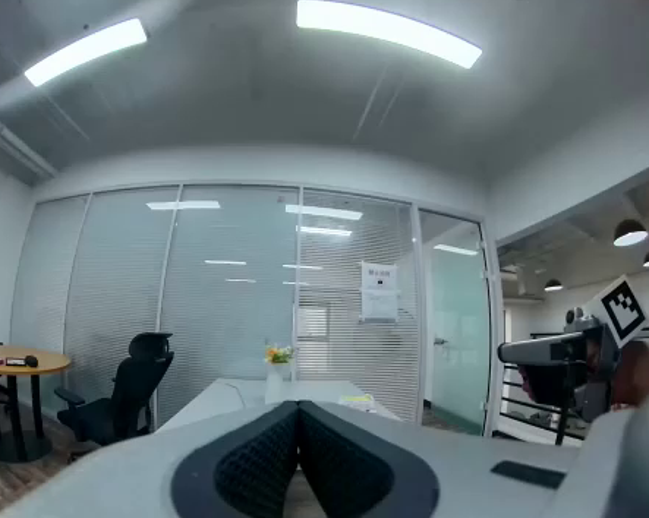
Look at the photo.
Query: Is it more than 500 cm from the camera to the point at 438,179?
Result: no
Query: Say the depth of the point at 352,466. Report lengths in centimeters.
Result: 5.6 cm or so.
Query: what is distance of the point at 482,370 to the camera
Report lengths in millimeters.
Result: That's 1971 mm.
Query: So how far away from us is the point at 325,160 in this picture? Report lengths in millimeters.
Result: I'd say 2191 mm.
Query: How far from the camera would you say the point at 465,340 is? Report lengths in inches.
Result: Roughly 86.2 in from the viewpoint.
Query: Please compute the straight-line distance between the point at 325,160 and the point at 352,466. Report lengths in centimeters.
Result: Estimated: 238.7 cm.
